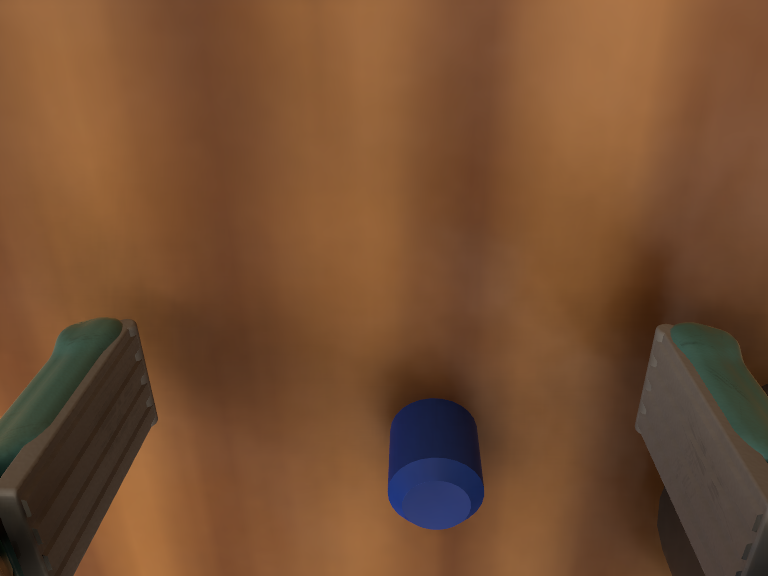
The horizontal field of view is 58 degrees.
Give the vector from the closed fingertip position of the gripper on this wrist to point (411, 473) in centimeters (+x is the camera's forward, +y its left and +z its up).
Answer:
(0.3, -0.4, -2.1)

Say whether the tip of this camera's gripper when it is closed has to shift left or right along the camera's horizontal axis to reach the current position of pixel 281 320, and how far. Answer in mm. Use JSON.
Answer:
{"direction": "left", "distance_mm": 23}

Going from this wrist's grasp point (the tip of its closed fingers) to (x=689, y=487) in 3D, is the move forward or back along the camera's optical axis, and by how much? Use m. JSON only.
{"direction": "back", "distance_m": 0.024}

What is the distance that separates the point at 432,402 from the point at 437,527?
0.03 metres

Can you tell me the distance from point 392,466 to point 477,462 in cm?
1.8

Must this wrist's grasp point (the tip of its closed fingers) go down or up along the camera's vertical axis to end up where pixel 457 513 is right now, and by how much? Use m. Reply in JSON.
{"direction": "down", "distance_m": 0.030}

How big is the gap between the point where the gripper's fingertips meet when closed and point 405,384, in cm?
1.9

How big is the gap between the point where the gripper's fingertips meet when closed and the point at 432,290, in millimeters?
18

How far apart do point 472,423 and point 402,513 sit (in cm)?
2.6

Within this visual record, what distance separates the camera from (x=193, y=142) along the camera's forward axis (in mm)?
127

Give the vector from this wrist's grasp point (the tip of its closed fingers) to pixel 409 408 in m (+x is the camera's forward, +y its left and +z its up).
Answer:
(0.019, -0.004, -0.011)

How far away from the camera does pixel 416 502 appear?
14.0 cm

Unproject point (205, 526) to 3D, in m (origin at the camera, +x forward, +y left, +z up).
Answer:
(0.178, 0.046, -0.061)

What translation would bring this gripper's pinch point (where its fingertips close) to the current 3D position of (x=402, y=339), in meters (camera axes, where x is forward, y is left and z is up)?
(0.012, -0.002, 0.005)

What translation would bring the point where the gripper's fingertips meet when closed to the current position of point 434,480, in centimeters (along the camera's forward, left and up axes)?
(0.2, -0.8, -2.2)

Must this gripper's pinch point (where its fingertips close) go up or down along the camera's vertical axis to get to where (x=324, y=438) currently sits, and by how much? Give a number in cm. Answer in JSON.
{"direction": "down", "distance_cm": 1.9}

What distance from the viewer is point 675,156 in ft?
0.41

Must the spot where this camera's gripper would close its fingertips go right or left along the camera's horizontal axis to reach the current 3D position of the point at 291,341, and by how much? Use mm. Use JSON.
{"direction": "left", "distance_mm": 22}

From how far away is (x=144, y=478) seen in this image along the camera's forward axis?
0.559ft

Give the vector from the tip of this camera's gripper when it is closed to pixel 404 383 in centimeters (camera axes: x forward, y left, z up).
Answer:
(1.8, -0.3, -0.5)
